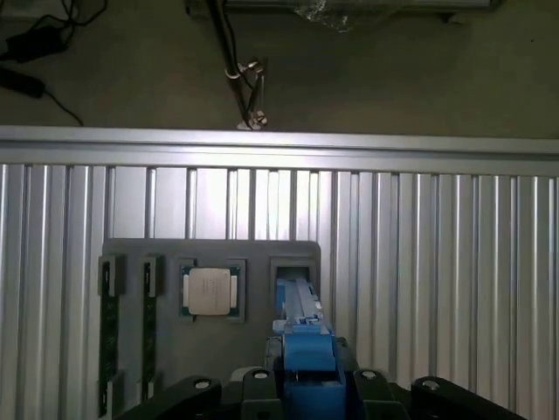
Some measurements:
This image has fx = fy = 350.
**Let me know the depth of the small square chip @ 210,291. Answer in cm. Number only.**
30.7

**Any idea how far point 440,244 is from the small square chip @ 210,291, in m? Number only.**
0.225

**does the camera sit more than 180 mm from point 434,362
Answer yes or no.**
yes

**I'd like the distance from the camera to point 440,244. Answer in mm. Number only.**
335

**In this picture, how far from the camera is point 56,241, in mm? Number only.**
325

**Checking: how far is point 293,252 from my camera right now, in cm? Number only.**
32.1

